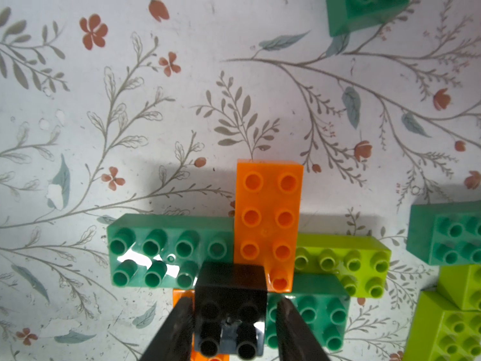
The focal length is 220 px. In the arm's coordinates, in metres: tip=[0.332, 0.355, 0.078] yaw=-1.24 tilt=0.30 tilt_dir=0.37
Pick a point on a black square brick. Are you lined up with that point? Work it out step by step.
Black square brick: at (231, 320)
Where the gripper would land: (236, 312)
Gap right in the picture ~ -0.001 m
Gap up in the picture ~ -0.001 m
Picture right, in the arm's axes = (cos(yaw), sin(yaw)) = (cos(-1.24), sin(-1.24)) = (0.325, -0.946)
Picture up, in the arm's axes = (-sin(yaw), cos(yaw)) = (0.946, 0.325)
Move = gap right * picture right + gap up * picture up = -0.001 * (0.325, -0.946) + (-0.001) * (0.946, 0.325) = (-0.001, 0.001) m
Goal = tip + move = (0.332, 0.355) + (-0.001, 0.001) = (0.331, 0.356) m
Length of the move = sqrt((-0.001)**2 + 0.001**2) = 0.001 m
Lined up (within 0.02 m)? 0.001 < 0.02, so yes
